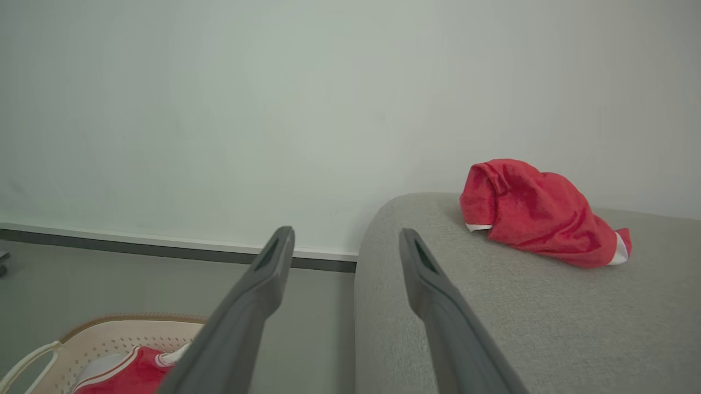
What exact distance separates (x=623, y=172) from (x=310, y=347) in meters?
0.851

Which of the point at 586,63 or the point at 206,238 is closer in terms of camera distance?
the point at 586,63

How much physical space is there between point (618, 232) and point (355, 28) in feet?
1.655

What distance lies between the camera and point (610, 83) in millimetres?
507

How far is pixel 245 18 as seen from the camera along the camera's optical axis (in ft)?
1.524

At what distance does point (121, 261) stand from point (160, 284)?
0.164 metres

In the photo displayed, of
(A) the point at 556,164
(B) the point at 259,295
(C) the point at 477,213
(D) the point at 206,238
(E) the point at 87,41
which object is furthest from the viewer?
(D) the point at 206,238

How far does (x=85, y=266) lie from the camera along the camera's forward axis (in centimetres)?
68.9

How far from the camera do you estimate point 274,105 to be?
54.4 centimetres

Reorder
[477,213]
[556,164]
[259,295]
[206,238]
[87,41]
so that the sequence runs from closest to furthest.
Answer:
[259,295]
[477,213]
[87,41]
[556,164]
[206,238]

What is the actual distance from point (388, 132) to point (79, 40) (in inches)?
24.85

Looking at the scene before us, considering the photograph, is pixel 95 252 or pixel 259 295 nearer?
pixel 259 295

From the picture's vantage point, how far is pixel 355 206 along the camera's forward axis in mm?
673

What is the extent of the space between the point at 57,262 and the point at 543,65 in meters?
1.261

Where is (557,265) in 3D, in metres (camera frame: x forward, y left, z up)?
(0.304, -0.247, -0.055)

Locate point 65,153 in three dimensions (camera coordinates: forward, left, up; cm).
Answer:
(59.6, 66.5, 15.5)

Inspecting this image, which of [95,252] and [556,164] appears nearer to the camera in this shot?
[556,164]

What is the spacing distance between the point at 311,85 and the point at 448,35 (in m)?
0.272

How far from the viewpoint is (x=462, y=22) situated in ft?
1.523

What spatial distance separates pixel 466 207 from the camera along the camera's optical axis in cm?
36.1

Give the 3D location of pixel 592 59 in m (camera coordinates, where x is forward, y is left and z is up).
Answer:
(0.486, -0.481, 0.313)

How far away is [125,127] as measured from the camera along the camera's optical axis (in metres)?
0.567

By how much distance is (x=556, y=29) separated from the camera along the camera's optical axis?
0.463m
